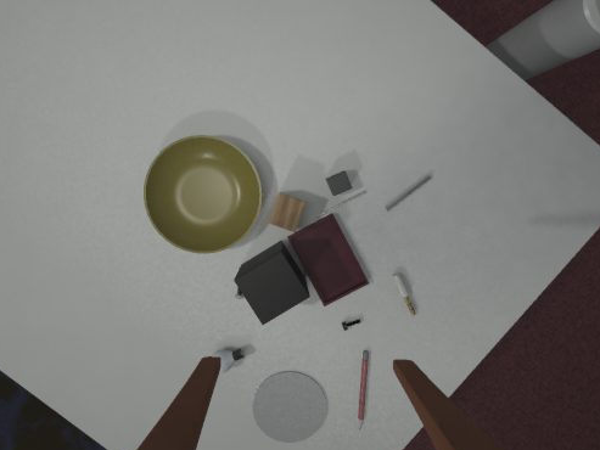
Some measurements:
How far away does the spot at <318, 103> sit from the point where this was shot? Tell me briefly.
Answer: Depth: 47.4 cm.
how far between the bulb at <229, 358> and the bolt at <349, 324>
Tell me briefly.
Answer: About 16.6 cm.
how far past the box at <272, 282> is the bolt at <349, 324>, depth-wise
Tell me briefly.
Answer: The bolt at <349, 324> is farther by 8.9 cm.
